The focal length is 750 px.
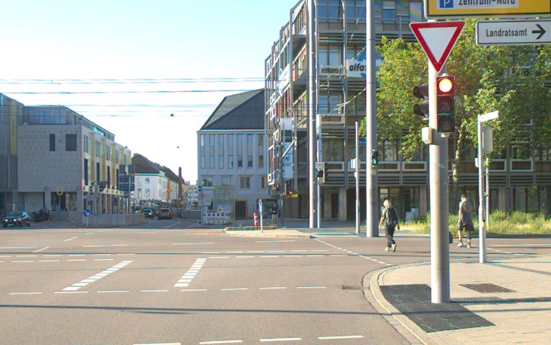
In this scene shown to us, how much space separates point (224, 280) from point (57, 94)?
80.6ft

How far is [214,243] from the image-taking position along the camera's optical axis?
25.9m

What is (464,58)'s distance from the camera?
56876 millimetres

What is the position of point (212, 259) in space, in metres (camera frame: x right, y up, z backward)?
(-1.66, -2.19, -19.69)

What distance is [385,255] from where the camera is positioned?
21.1 meters

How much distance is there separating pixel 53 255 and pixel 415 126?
49.5 metres

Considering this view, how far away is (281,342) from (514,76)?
5401cm

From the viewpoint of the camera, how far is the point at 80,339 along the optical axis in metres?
8.23

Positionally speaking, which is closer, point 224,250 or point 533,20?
point 533,20

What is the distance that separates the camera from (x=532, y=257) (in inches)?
783

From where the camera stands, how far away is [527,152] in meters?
69.1

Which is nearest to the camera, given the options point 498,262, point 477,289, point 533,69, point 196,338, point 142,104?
point 196,338

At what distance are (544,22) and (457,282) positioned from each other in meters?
4.95

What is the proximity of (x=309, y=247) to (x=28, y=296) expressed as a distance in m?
13.2

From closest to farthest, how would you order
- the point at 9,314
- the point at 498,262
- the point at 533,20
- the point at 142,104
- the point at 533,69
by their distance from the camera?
the point at 9,314, the point at 533,20, the point at 498,262, the point at 142,104, the point at 533,69

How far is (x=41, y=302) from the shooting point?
11.2 m

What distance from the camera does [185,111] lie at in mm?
36950

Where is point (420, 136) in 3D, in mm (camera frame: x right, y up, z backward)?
(12188, 2895, -62776)

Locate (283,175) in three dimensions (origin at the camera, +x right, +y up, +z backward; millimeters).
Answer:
(726, -295, -66891)

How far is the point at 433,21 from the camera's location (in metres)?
11.3

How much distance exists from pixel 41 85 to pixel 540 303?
27.7 meters

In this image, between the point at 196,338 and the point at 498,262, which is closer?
the point at 196,338

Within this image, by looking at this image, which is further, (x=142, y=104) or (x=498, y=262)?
(x=142, y=104)
